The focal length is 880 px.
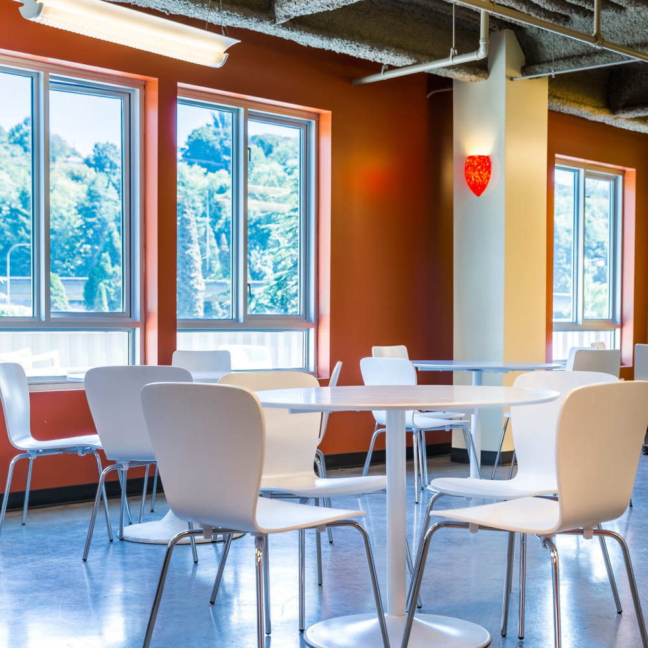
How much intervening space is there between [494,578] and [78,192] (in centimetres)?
332

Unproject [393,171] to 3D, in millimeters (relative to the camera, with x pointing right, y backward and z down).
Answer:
(530, -6734, -1171)

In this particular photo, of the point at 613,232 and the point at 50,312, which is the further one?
the point at 613,232

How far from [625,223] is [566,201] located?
3.34 feet

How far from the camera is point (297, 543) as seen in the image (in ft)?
13.1

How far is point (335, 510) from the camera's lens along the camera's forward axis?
239cm

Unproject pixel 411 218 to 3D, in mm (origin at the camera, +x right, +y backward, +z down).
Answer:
(683, -6871, -830)

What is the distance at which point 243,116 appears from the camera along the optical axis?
5.98 m

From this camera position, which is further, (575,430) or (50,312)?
(50,312)

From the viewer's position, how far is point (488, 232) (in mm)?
6465

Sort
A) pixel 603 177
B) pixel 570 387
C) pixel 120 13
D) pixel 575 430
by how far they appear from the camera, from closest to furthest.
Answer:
pixel 575 430 → pixel 570 387 → pixel 120 13 → pixel 603 177

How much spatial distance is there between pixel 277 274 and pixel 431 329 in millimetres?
1455

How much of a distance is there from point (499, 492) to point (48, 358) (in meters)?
3.19

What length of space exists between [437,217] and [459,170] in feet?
1.77

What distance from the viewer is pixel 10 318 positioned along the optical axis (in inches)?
194

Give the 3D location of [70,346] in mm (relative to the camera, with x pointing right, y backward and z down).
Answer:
(-1494, -5168, 132)

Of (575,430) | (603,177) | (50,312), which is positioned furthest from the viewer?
(603,177)

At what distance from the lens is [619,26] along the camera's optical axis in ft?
18.9

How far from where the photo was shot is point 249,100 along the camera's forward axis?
5992 mm

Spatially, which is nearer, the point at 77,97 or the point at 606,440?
the point at 606,440

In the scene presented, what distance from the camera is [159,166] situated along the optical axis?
537cm

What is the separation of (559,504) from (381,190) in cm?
473

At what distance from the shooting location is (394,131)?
6.75 meters
